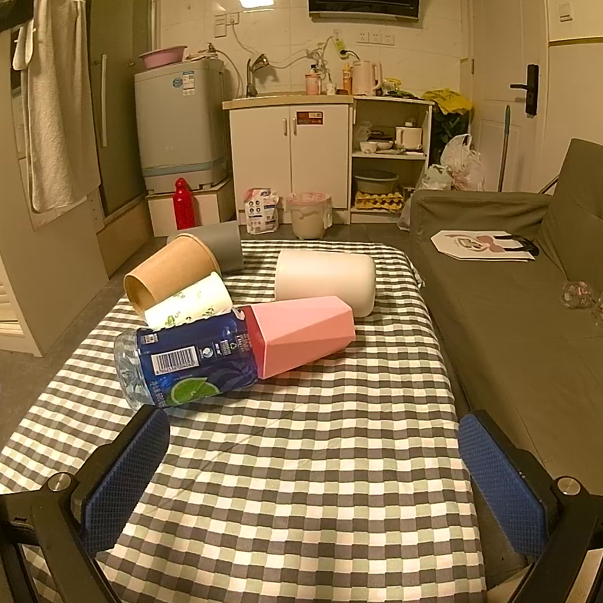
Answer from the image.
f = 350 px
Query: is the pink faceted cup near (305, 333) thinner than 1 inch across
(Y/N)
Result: N
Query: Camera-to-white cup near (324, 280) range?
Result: Approx. 13.5 inches
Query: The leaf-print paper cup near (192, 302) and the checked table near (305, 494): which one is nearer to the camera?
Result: The checked table
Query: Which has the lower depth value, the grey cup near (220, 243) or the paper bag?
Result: The grey cup
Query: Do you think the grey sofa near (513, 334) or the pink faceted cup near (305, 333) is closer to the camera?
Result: The pink faceted cup
